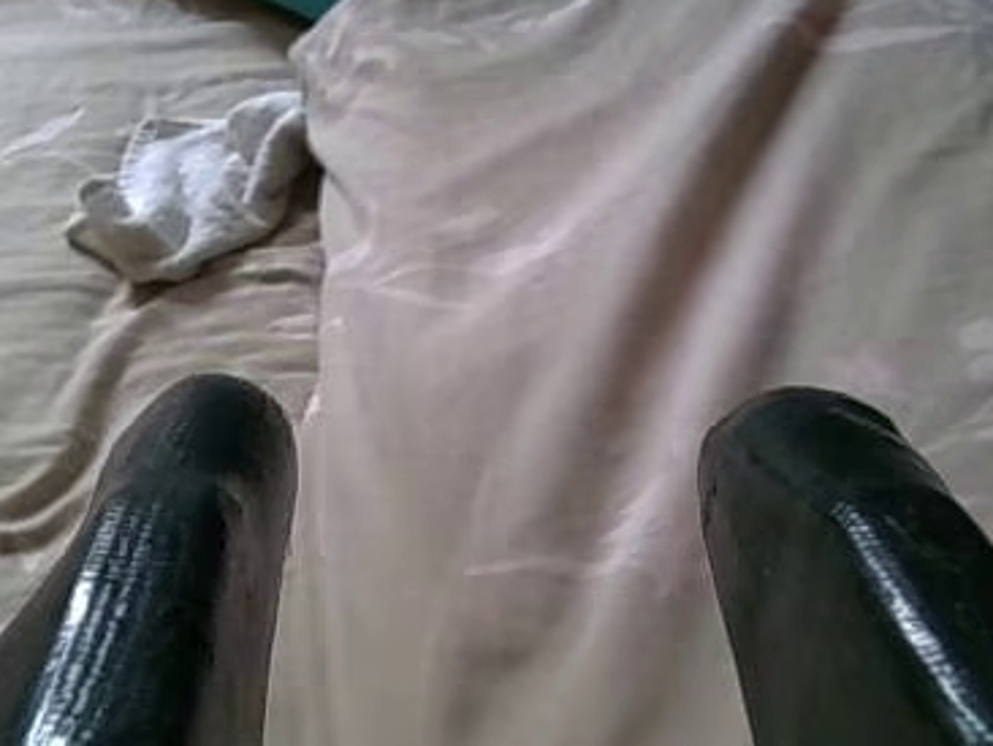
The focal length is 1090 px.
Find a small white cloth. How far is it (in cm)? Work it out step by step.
Pixel: (199, 191)
Edge pixels: (71, 220), (302, 170)
Size in the image = √((302 - 71)² + (220 - 170)²) = 236 px
Real size ≈ 14.7 cm
Distance = focal length × real size / size in the image = 1090 × 14.7 / 236 = 67.9 cm
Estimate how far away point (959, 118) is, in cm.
48.3
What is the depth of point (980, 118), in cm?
48.1
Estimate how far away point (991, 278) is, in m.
0.405
